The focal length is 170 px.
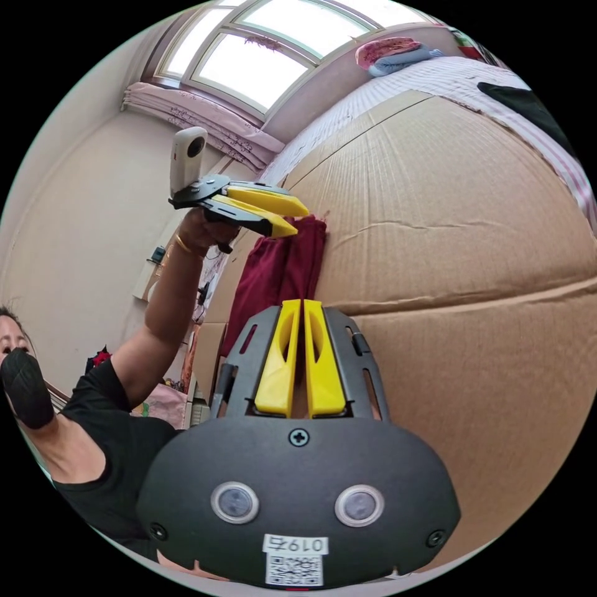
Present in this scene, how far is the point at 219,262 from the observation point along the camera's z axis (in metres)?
1.574

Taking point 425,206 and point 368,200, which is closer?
point 425,206

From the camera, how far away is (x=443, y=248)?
0.463 feet

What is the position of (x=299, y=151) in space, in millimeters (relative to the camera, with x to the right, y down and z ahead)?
(-3, -1309, 1183)

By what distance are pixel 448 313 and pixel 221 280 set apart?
4.023ft

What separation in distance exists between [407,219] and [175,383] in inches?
91.68

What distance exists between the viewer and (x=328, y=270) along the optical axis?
281 millimetres

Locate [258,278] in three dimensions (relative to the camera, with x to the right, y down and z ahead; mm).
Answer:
(-102, -60, 423)

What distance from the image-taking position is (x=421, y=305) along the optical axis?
14.6cm

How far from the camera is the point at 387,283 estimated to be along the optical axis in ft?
0.608

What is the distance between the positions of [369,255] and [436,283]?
0.102 m

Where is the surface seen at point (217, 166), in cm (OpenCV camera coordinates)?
(-136.3, -226.0, 220.4)

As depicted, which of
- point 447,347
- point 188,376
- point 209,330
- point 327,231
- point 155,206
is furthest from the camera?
point 155,206

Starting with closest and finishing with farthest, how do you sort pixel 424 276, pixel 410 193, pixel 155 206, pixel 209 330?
1. pixel 424 276
2. pixel 410 193
3. pixel 209 330
4. pixel 155 206

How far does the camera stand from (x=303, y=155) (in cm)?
100.7

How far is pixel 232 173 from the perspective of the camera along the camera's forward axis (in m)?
2.314

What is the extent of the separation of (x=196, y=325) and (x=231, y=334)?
4.670ft

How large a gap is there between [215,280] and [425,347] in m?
1.495

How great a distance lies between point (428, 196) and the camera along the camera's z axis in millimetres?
169

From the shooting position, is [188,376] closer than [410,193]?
No

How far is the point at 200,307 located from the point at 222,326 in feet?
3.248

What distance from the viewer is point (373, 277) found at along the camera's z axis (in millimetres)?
205

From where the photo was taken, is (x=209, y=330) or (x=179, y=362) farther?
(x=179, y=362)
